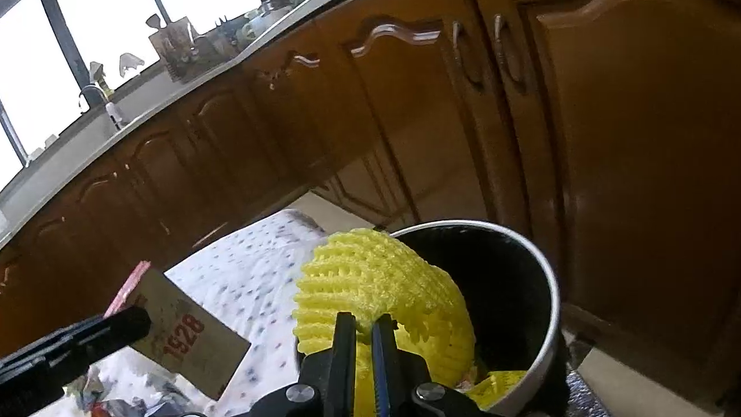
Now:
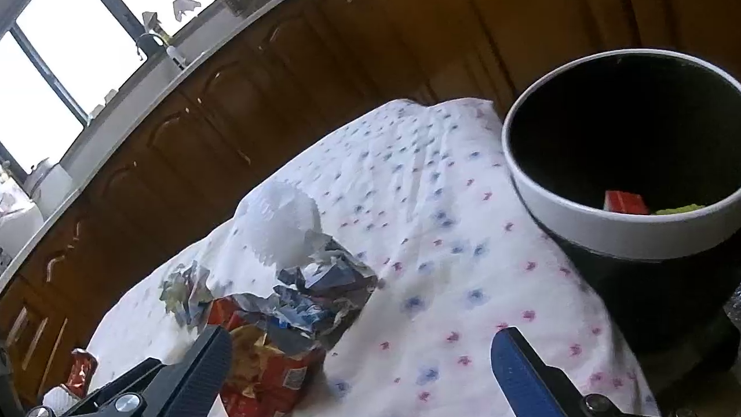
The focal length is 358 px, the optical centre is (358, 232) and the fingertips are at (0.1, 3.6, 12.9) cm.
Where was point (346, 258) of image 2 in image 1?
[176, 398]
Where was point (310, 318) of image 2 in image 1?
out of view
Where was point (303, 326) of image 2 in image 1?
out of view
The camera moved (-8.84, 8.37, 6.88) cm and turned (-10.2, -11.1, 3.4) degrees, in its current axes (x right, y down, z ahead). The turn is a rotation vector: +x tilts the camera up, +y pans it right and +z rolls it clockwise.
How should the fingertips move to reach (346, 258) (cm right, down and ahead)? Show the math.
Match in image 1: (176, 398)
Lens distortion: too large to triangulate
Depth by eye ~ 23.4 cm
Right of the camera = (x - centre x) * depth / focal length = (346 - 358) * 23.4 / 358 = -0.8 cm
Down from the camera = (y - centre y) * depth / focal length = (258 - 232) * 23.4 / 358 = 1.7 cm
Offset = (right, down, depth) - fingertips = (-0.8, 1.7, 23.4) - (0.1, 3.6, 12.9) = (-0.9, -1.9, 10.5) cm
Between the fingers? no
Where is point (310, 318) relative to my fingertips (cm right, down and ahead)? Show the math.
Match in image 1: out of view, so can't triangulate
Depth by eye ~ 22.6 cm
Right of the camera ~ -3.1 cm
Down from the camera ~ 5.6 cm
Offset = (right, down, depth) - fingertips = (-3.1, 5.6, 22.6) - (0.1, 3.6, 12.9) = (-3.2, 2.0, 9.7) cm
Between the fingers? no
